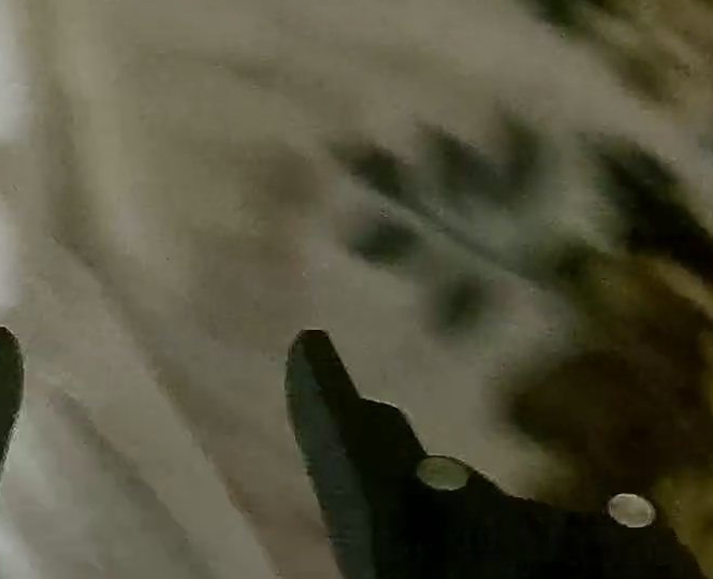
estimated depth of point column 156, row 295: 18.3 cm
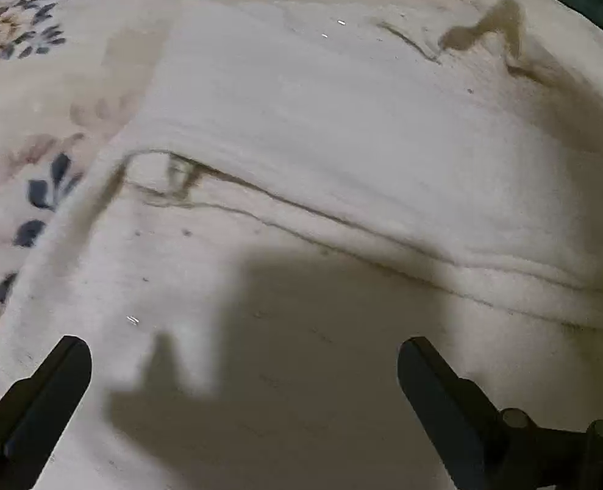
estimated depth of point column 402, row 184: 21.2 cm
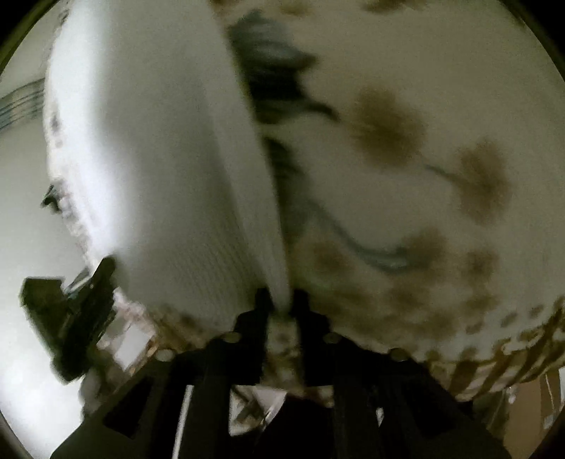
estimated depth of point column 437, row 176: 6.5 cm
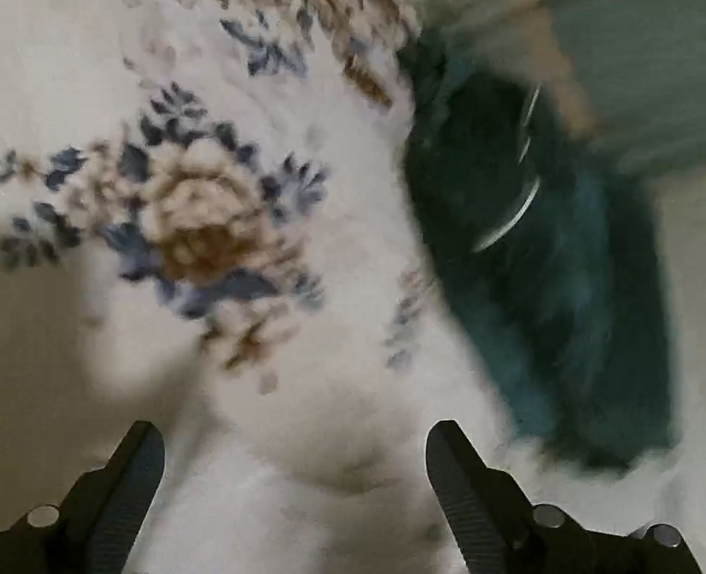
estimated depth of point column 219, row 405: 25.3 cm
